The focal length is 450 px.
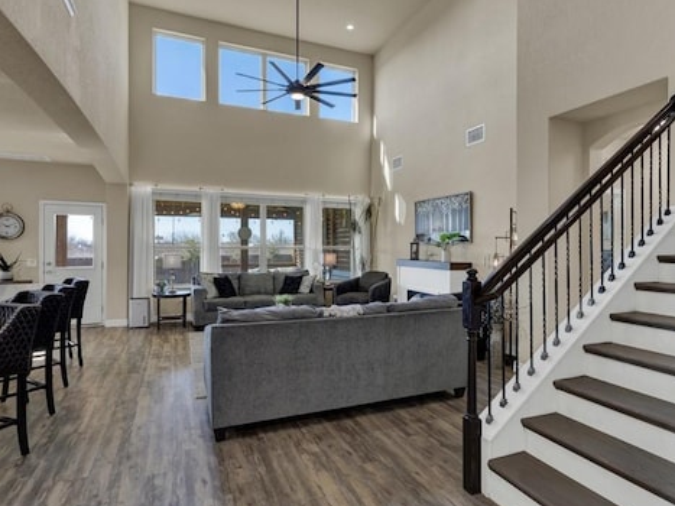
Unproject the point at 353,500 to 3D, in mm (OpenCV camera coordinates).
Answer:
(94, 1373, 2466)

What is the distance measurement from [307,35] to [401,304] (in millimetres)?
7040

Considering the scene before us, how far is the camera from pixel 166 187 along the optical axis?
8.41 m

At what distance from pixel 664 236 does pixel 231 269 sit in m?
7.49

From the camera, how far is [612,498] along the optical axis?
77.5 inches

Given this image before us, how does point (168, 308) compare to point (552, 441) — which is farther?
point (168, 308)

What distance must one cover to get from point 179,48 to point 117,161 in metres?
3.24

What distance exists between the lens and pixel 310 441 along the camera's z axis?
10.6 ft

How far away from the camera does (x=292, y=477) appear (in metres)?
2.74

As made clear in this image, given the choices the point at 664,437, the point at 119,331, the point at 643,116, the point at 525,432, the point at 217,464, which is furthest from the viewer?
the point at 119,331

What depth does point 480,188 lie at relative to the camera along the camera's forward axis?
6.21 m

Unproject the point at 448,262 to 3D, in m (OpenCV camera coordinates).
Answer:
(1.60, 0.13, 6.26)

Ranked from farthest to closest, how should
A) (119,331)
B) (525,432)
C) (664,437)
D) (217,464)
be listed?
(119,331) > (217,464) > (525,432) > (664,437)

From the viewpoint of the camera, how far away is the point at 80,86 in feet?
12.9

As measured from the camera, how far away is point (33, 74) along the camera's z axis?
3177 millimetres

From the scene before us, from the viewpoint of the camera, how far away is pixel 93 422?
3.65 metres

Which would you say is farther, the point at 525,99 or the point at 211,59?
the point at 211,59

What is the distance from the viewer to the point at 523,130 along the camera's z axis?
4.40 metres

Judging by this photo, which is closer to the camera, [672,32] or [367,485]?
[367,485]

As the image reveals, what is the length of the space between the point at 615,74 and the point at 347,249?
6632 millimetres

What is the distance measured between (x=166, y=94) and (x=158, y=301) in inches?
149

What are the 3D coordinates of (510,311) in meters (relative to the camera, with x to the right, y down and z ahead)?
(2.03, 0.68, 5.08)

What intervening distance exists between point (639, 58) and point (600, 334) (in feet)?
7.38
